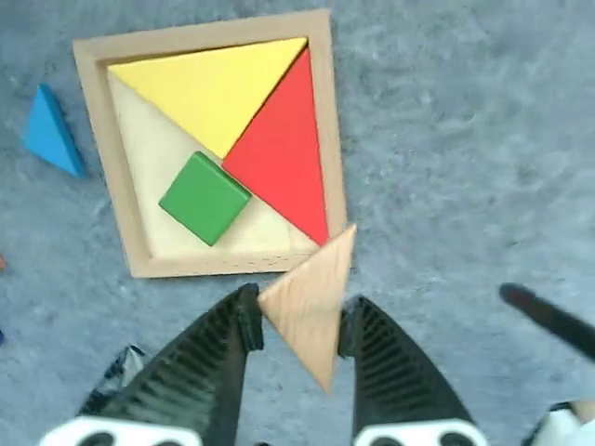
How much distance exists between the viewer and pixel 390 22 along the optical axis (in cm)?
18.7

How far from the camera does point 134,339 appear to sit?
0.256 m

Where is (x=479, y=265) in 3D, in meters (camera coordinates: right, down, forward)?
(0.087, 0.021, 0.212)

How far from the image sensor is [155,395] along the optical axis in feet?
0.272

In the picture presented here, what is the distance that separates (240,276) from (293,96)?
10.2 cm

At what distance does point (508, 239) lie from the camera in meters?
0.206

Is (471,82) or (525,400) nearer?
(471,82)

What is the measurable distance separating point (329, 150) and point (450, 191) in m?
0.062

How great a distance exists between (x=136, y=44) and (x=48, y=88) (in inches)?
2.21

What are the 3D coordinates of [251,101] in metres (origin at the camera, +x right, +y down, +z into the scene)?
(-0.026, -0.057, 0.196)

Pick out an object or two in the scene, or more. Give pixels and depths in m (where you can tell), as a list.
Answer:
- red triangle (284, 153): 0.201 m
- yellow triangle (209, 88): 0.197 m
- green square (205, 197): 0.211 m
- plain wooden triangle (311, 293)

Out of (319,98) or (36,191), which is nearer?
(319,98)

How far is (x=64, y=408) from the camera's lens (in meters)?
0.281

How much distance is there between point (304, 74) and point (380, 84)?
36mm

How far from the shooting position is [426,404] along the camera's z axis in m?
0.084

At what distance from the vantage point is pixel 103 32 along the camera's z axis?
0.672 ft

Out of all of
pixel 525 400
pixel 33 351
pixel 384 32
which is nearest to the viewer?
pixel 384 32

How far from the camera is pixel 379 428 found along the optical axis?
0.078m
